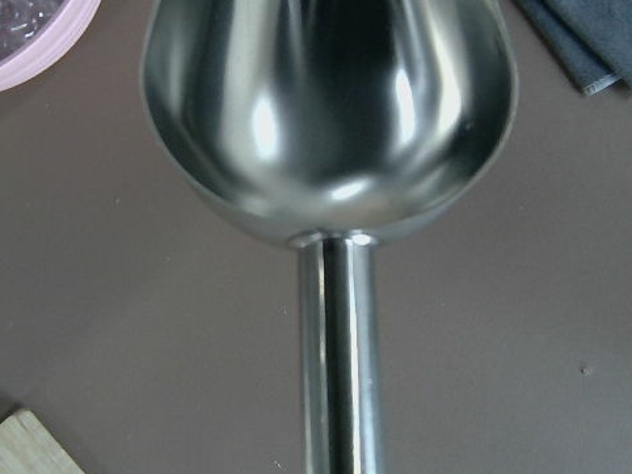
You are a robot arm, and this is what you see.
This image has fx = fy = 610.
**Depth estimate for pixel (466,12), please.**
0.159 m.

**Which of the two, pixel (589,76) or pixel (93,4), is further from the camera?**
Pixel (589,76).

**I'd like the distance from the camera to pixel (442,448).**
0.376 m.

**Could you tell me how far apart pixel (442,448) and pixel (239,360) really are?**
0.135 m.

**Give me the depth of pixel (401,114).**
0.149 m.

**Camera-to-pixel (36,220) range?**
0.370 m.

**What's the camera's distance to pixel (239,360)?**
0.373 m.

